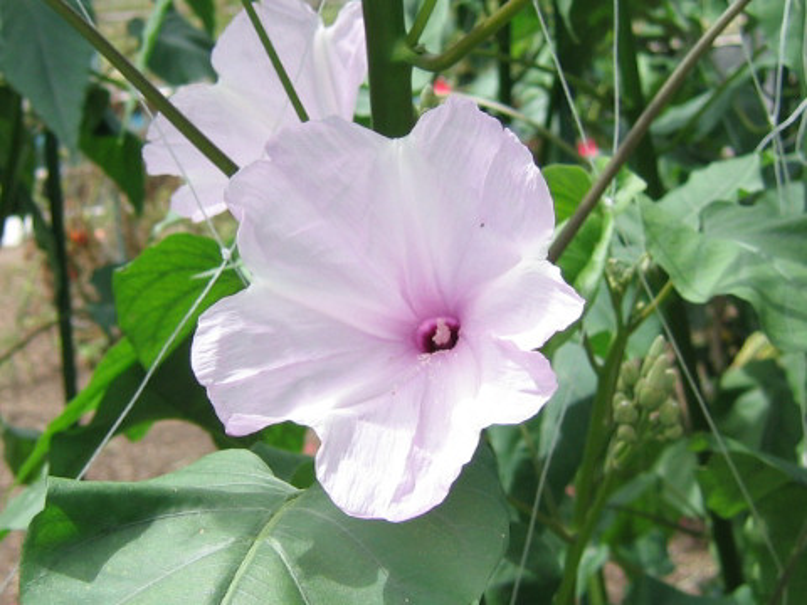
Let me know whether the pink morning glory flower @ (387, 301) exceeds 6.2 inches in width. No.
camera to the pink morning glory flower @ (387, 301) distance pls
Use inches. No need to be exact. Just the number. 15
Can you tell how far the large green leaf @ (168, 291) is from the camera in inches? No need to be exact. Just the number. 19
